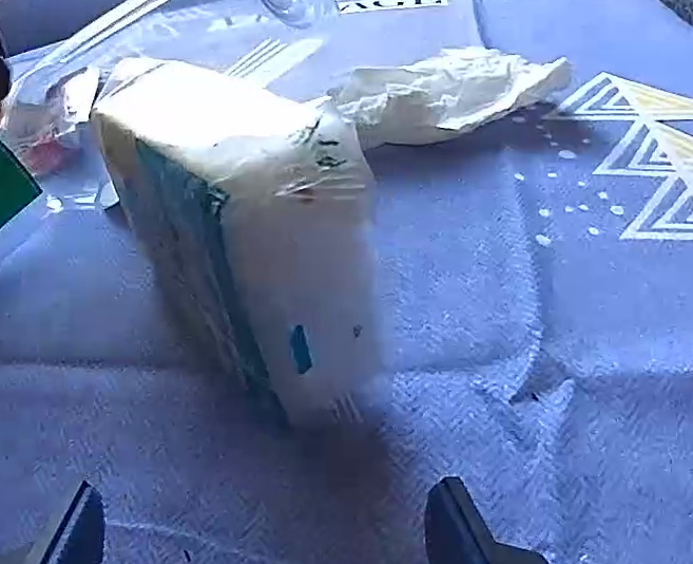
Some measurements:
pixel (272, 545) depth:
5.1 in
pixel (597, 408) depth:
5.7 in
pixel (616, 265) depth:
7.1 in
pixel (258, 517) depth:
5.3 in
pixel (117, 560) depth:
5.1 in
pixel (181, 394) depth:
6.5 in
